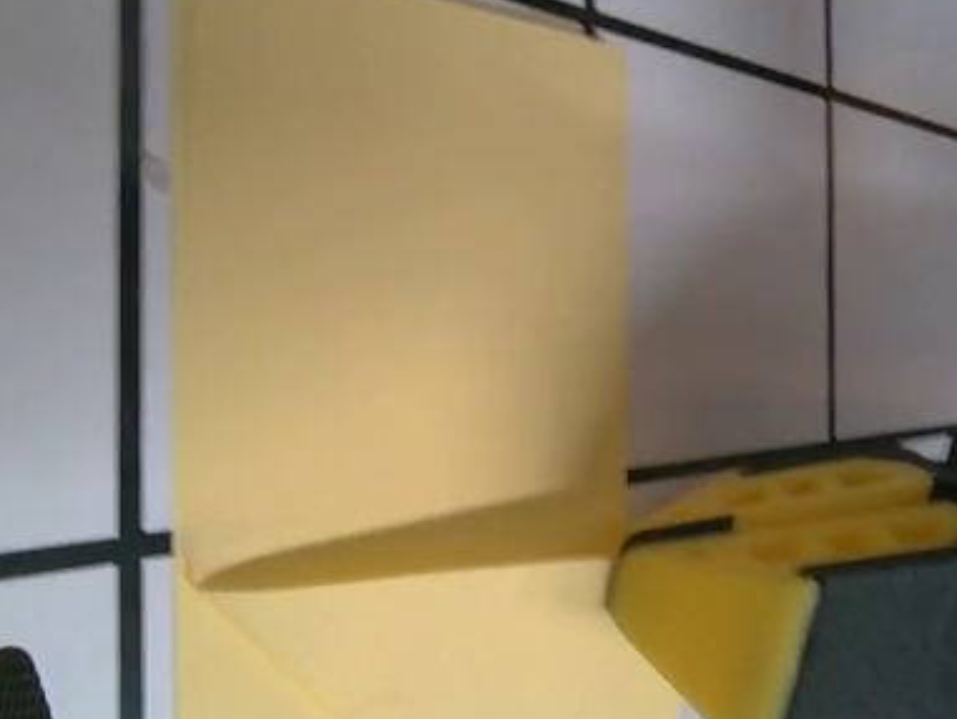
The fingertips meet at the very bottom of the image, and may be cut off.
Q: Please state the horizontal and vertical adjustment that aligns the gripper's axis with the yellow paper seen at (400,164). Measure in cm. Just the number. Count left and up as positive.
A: (2.2, 2.0)
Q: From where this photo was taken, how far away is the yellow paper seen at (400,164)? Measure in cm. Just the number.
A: 18.0
